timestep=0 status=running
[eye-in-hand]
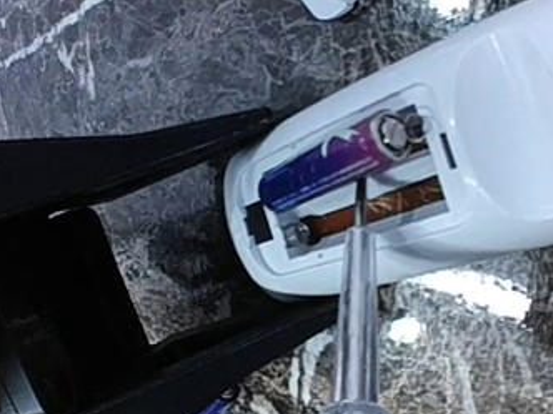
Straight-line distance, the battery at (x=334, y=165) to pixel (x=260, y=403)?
about 10.5 cm
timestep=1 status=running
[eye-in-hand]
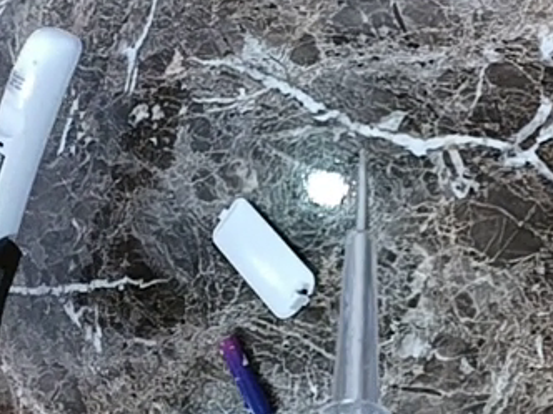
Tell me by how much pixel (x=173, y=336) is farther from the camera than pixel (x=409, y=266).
about 6.5 cm
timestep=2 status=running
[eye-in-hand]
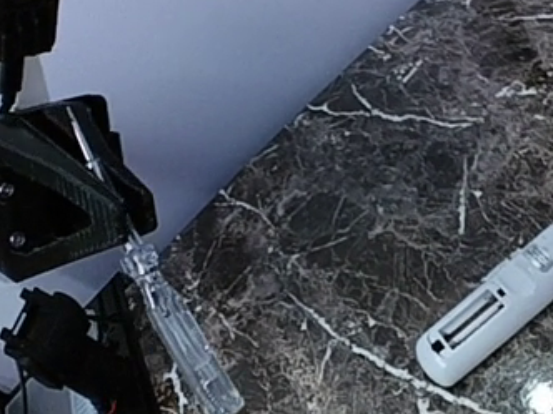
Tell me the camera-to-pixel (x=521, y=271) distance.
about 35.6 cm
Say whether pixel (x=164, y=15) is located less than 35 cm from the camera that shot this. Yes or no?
no
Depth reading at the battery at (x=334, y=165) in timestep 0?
about 11.8 cm
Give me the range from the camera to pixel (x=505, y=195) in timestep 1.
about 21.2 cm
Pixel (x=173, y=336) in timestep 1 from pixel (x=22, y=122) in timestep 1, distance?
about 14.1 cm
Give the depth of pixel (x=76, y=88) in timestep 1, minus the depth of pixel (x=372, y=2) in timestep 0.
23.6 cm
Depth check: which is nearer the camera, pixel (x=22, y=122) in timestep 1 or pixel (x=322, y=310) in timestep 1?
pixel (x=322, y=310) in timestep 1
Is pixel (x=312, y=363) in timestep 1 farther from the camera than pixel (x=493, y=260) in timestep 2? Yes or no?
no
